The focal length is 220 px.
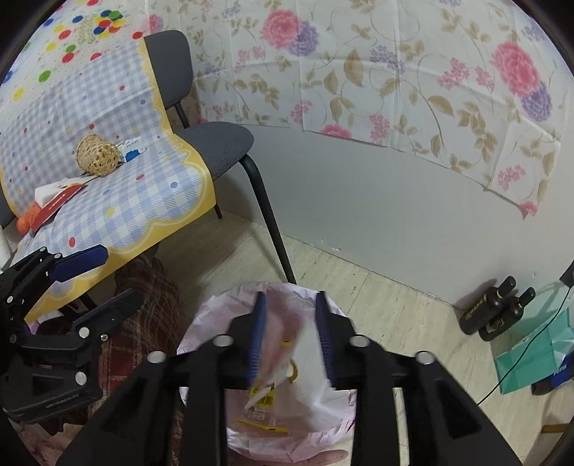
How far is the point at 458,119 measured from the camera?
0.892ft

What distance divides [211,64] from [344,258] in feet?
2.523

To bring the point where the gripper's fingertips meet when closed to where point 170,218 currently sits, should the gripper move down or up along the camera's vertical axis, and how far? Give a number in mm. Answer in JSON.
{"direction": "up", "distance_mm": 71}

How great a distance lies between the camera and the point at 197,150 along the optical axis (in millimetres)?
299

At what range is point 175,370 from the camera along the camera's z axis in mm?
64

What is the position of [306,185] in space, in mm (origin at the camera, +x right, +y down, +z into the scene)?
(49, -168, 613)

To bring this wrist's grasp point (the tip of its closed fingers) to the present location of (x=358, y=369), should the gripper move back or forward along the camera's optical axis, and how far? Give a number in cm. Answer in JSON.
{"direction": "back", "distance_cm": 6.2}

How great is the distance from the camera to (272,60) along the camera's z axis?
15.47 inches

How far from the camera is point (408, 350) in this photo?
50.0cm

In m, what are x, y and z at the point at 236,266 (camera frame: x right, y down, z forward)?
(-0.182, 0.077, 0.750)

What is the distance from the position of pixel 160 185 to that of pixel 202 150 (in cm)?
8.8

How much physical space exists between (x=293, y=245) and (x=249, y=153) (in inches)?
13.91

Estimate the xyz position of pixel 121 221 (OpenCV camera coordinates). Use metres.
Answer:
(-0.219, -0.030, 0.228)

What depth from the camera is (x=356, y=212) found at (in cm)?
57.2

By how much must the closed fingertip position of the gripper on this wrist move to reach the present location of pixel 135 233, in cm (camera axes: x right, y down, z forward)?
(-20.2, -5.1, 10.8)

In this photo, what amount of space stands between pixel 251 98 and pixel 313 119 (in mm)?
196

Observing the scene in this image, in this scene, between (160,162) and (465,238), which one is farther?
(465,238)

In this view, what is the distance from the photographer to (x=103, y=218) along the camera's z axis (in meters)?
0.220

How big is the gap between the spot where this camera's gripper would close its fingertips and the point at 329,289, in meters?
0.556

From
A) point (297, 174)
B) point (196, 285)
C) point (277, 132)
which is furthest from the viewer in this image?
point (196, 285)

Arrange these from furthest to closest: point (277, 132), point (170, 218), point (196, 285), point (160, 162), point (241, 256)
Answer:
point (241, 256)
point (196, 285)
point (277, 132)
point (160, 162)
point (170, 218)

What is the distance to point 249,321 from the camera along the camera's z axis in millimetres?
95

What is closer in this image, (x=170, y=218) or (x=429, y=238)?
(x=170, y=218)

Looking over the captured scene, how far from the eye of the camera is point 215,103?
1.891 feet

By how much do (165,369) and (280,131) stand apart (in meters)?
0.586

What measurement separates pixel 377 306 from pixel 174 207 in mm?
588

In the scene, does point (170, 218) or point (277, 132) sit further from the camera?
point (277, 132)
